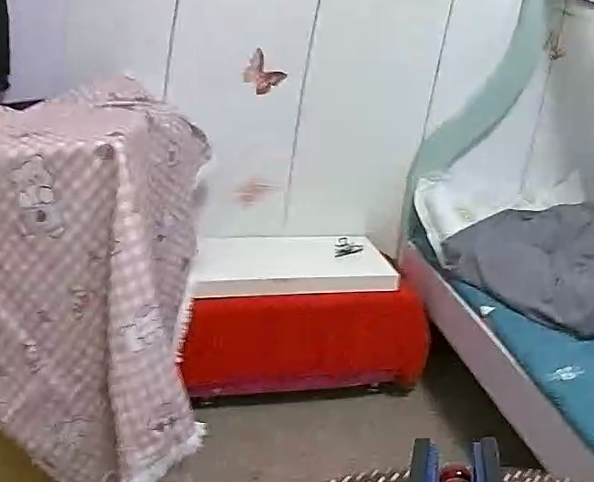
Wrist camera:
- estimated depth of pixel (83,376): 0.930 m
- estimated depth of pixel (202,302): 1.408 m
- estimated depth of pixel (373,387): 1.661 m
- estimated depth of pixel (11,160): 0.827 m
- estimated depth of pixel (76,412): 0.945 m
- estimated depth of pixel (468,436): 1.454 m
